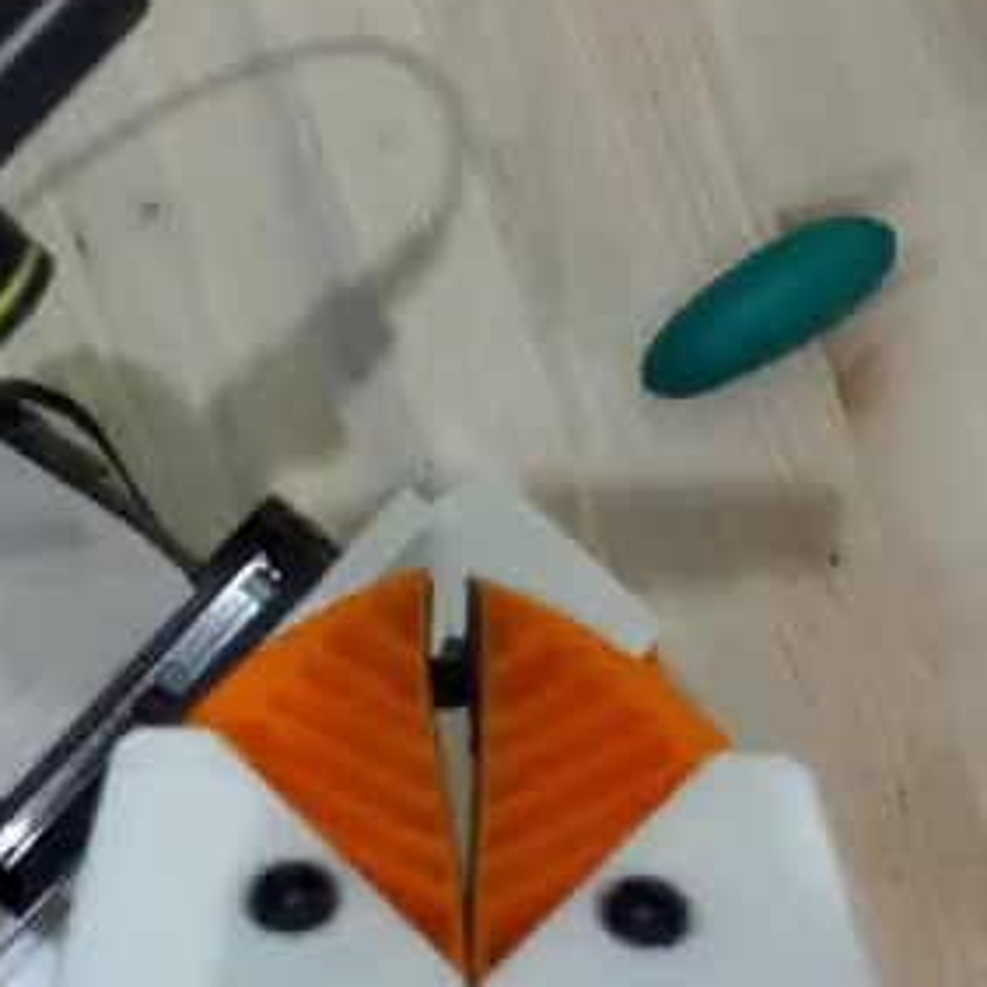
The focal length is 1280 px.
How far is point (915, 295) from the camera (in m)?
0.436
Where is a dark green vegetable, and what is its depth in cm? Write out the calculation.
Location: (775, 309)
Endpoints: (642, 384), (890, 226)
Size in pixels = √((890 − 642)² + (384 − 226)²) = 294 px
Real size ≈ 9.2 cm
Distance = focal length × real size / size in pixels = 1280 × 9.2 / 294 = 40.1 cm
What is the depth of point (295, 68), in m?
0.437
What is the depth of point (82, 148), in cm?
44.0
